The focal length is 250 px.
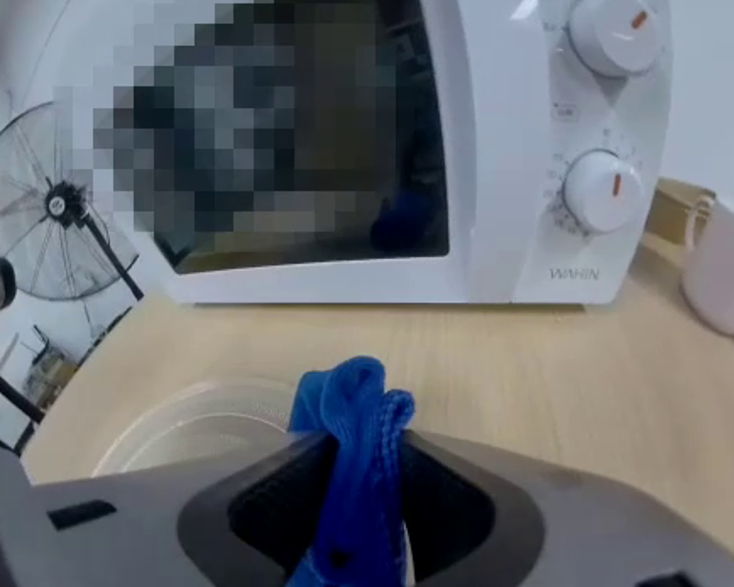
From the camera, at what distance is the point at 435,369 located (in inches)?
6.24

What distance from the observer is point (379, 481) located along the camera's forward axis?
0.090 m

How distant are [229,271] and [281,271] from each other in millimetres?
58

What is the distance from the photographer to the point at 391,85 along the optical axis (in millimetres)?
107

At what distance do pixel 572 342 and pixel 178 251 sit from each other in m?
0.339

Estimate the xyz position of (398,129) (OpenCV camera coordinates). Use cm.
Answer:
(1.6, -8.4, 12.1)

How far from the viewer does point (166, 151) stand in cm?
15.0

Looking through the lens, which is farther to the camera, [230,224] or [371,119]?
[230,224]

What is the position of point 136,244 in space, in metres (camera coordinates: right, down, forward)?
(-0.247, -0.057, 0.220)

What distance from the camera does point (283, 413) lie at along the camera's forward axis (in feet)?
0.496

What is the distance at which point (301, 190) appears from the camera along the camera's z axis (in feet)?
0.508

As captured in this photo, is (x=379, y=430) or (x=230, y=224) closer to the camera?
(x=379, y=430)

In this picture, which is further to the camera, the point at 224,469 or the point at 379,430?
the point at 379,430

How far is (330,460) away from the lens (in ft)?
0.307

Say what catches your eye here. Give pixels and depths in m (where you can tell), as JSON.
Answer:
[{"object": "bright blue terry cloth", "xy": [352, 526], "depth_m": 0.085}, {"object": "clear round glass turntable plate", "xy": [166, 427]}]

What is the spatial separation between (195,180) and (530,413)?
0.270 m

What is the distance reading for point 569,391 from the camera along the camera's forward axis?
124mm

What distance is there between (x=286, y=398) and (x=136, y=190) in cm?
22.5
